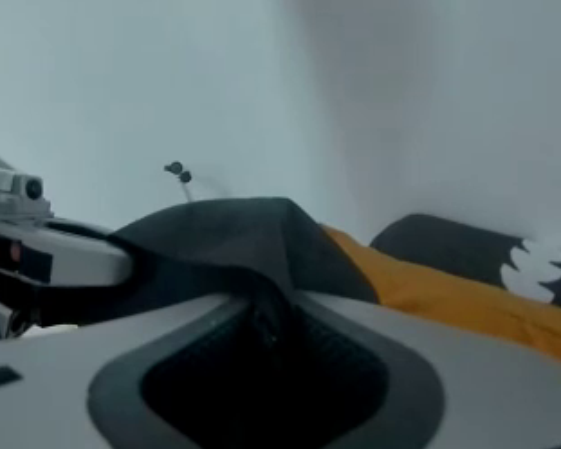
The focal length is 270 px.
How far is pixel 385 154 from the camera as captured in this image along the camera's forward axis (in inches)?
12.37

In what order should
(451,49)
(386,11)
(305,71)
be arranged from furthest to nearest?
(305,71) > (386,11) > (451,49)

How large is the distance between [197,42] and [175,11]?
215mm

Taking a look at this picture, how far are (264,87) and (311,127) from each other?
150 mm

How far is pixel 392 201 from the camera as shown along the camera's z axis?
340 mm

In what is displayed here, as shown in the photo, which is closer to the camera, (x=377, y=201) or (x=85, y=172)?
(x=377, y=201)

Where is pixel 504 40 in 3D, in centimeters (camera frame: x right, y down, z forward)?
(16.4, -11.9, 13.5)

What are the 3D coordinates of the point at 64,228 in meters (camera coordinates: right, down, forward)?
(-0.178, 0.012, 0.193)

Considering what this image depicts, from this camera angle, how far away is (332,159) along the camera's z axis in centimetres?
41.5

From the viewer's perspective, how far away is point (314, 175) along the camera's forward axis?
19.00 inches

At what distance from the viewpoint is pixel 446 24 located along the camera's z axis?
16.5cm

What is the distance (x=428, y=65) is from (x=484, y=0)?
0.253ft

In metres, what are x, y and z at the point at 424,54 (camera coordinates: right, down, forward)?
(0.134, -0.145, 0.199)

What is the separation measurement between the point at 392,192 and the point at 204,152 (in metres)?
0.841

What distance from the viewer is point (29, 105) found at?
0.733 meters

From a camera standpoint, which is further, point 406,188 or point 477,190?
point 406,188

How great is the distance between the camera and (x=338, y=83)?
1.051ft

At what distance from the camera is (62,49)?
2.340ft

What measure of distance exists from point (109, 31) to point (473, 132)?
3.880ft

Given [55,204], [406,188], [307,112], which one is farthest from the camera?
[55,204]

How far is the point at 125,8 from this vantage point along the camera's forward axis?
744 mm

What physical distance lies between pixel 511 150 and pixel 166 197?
1.053 metres

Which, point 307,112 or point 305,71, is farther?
point 307,112
